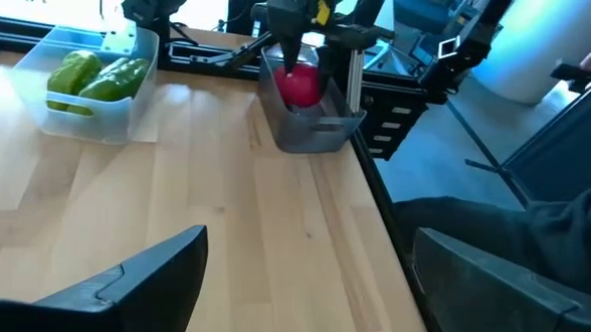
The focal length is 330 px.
Query: How far do I need to slide sideways to line up with the white basket at column 107, row 127?
A) 0.232 meters to the left B) 0.232 meters to the right
Result: A
Query: Looking at the wrist feed, should the fingers be moved up or down to point at the round red tomato?
A) down B) up
Result: B
Query: Determine how far the end effector tips are from the grey translucent basket at column 313, row 130.
A) 0.404 meters B) 0.851 meters C) 1.792 meters
Result: A
Query: How far does the TCP still need to travel forward to reach the level of the round red tomato?
A) 0.130 meters B) 0.437 meters C) 0.292 meters D) 0.195 meters
Result: B
Query: how far is the white basket at column 107, row 127 in front of gripper along the direction its pointing
A) 0.330 meters B) 0.679 meters C) 0.974 meters D) 0.474 meters
Result: A
